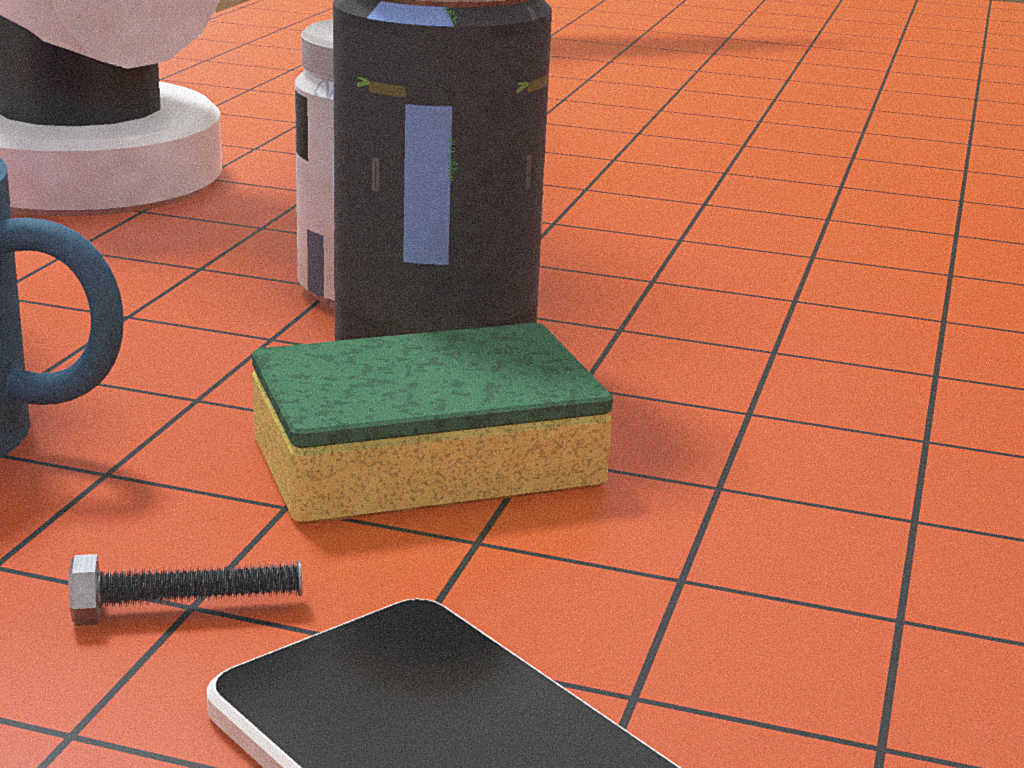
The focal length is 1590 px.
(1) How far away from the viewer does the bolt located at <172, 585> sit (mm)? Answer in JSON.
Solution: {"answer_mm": 409}
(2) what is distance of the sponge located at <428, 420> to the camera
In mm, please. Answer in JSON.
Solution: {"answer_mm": 458}
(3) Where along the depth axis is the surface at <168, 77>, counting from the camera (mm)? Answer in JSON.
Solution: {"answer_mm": 969}
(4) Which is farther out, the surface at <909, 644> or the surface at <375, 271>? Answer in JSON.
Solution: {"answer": "surface at <375, 271>"}
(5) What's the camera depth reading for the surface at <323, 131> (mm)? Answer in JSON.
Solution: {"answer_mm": 588}
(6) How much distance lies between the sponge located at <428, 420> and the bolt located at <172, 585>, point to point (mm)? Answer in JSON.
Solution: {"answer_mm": 90}
